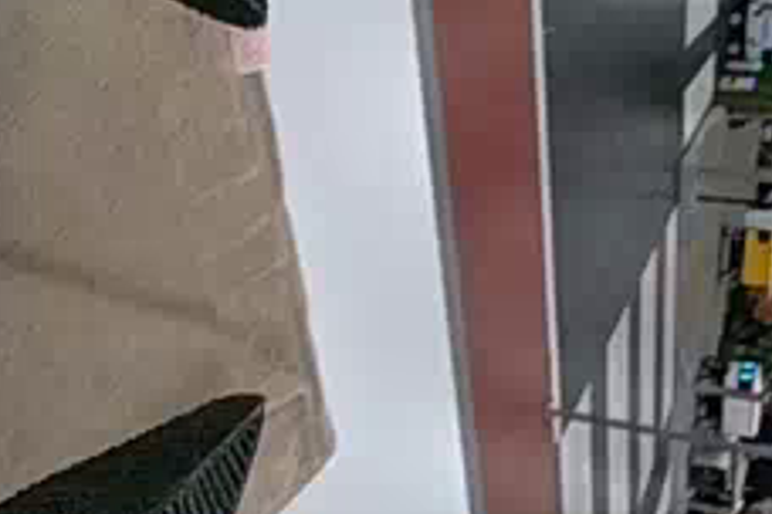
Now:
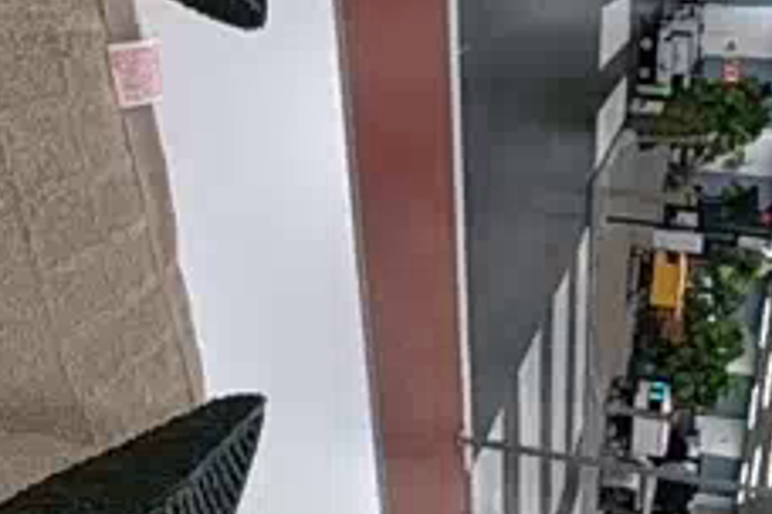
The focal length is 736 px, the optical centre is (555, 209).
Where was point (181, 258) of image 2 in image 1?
[288, 209]
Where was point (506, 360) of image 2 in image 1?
[594, 333]
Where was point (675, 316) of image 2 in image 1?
[768, 296]
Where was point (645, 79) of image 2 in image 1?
[734, 55]
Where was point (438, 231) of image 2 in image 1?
[525, 210]
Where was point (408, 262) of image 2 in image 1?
[496, 239]
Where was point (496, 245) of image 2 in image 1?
[582, 223]
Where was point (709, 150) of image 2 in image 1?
out of view
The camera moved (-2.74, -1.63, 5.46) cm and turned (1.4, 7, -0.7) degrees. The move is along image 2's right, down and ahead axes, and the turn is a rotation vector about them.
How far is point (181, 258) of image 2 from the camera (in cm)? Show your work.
In image 1: (288, 209)
Lens distortion: small
Corrected for the turn = (288, 209) rotated by (-1.4, -7, 0.7) degrees = (181, 223)
Disparity in y = 223 - 258 = -35 px
Pixels from centre = 223 - 209 = 14 px
Depth = (focal length * move down - pixels from centre * move ahead) / disparity = (736 * (-1.63) - 14 * 5.46) / (-35) = (-1199.68 - 76.44) / (-35) = -1276.12 / (-35) = 36.5 cm
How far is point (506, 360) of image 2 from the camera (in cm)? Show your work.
In image 1: (594, 333)
Lens distortion: small
Corrected for the turn = (594, 333) rotated by (-1.4, -7, 0.7) degrees = (502, 352)
Disparity in y = 352 - 360 = -8 px, too small to triangulate
Depth by eye ~ 428.3 cm
